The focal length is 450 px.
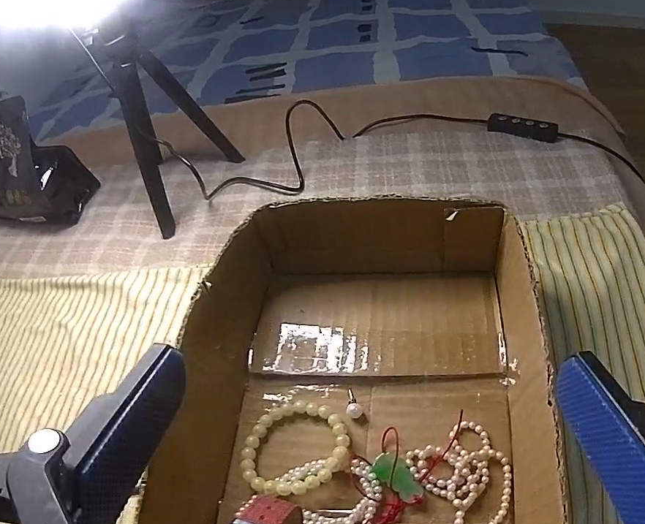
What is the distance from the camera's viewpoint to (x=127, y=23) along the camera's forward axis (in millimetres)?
318

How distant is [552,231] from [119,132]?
52.7 cm

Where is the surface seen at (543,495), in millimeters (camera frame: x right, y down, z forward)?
(91, 103, 158)

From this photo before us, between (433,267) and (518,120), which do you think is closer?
(433,267)

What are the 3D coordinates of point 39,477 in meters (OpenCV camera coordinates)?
(-0.052, 0.040, 0.063)

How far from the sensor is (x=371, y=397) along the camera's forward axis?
249 millimetres

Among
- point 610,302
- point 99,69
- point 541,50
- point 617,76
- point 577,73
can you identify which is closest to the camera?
point 610,302

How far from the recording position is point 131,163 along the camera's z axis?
0.489 meters

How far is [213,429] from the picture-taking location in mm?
234

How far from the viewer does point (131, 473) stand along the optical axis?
0.084 metres

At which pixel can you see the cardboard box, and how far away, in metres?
(525, 294), 0.215 metres

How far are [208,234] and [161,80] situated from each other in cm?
14.8

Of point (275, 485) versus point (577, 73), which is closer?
point (275, 485)

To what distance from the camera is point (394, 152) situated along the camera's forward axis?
0.402 meters

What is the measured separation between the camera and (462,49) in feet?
1.856

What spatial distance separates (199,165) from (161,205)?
0.277 feet

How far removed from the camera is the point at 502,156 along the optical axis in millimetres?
372

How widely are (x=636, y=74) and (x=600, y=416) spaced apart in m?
1.425
